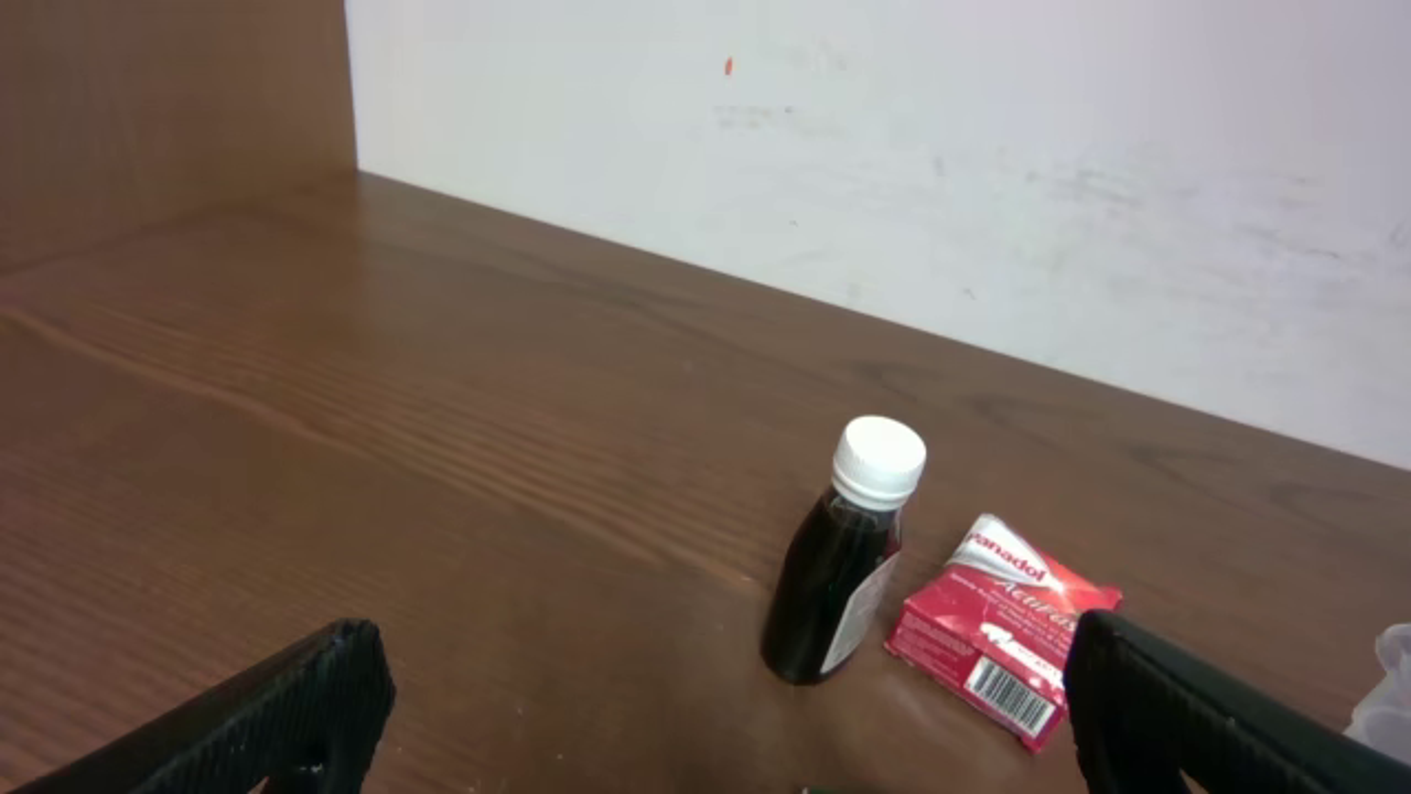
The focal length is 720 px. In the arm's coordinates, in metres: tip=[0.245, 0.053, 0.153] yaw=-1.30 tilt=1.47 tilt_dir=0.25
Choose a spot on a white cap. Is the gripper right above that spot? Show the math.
White cap: pixel (878, 459)
Where the gripper would land: below the picture
Gap right in the picture: about 0.069 m
Gap up in the picture: about 0.130 m
Picture right, in the arm's axes = (cos(yaw), sin(yaw)) = (cos(-1.30), sin(-1.30)) = (0.267, -0.964)
Picture up, in the arm's axes = (-sin(yaw), cos(yaw)) = (0.964, 0.267)
Move = gap right * picture right + gap up * picture up = 0.069 * (0.267, -0.964) + 0.130 * (0.964, 0.267) = (0.144, -0.032) m
Goal = tip + move = (0.245, 0.053) + (0.144, -0.032) = (0.389, 0.021) m
Length of the move = sqrt(0.144^2 + (-0.032)^2) = 0.148 m
Lined up (within 0.02 m)? 0.148 >= 0.02, so no
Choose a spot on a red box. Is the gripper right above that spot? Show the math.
Red box: pixel (986, 625)
Where the gripper would land: below the picture
Gap right in the picture: about 0.140 m
Gap up in the picture: about 0.133 m
Picture right, in the arm's axes = (cos(yaw), sin(yaw)) = (cos(-1.30), sin(-1.30)) = (0.267, -0.964)
Picture up, in the arm's axes = (-sin(yaw), cos(yaw)) = (0.964, 0.267)
Move = gap right * picture right + gap up * picture up = 0.140 * (0.267, -0.964) + 0.133 * (0.964, 0.267) = (0.166, -0.099) m
Goal = tip + move = (0.245, 0.053) + (0.166, -0.099) = (0.411, -0.046) m
Length of the move = sqrt(0.166^2 + (-0.099)^2) = 0.193 m
Lined up (within 0.02 m)? 0.193 >= 0.02, so no
